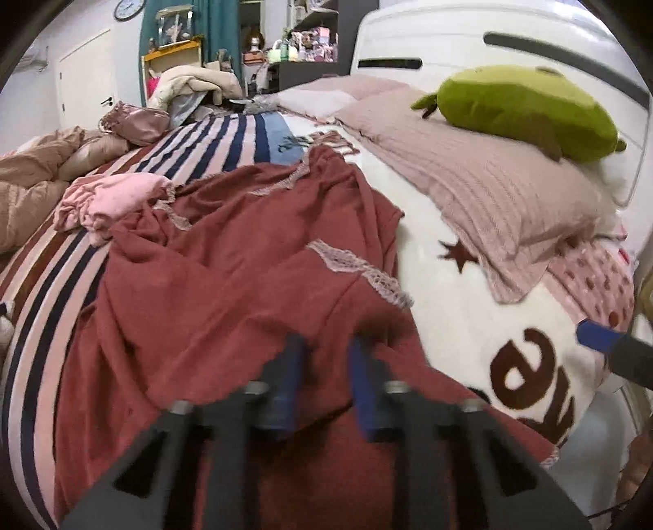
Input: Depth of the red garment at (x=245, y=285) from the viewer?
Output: About 15.6 centimetres.
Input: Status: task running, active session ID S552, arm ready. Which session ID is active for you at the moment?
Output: S552.
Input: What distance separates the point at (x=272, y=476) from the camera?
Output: Roughly 8.1 centimetres.
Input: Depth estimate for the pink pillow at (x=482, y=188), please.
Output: Maybe 22.4 centimetres.
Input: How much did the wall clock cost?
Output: I can't tell its price from the picture.
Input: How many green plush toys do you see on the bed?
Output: Just one.
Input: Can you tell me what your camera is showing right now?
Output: A messy bed with a reddish garment spread on it, along with pillows, blankets, other clothes and a green plush toy, with my gripper in front.
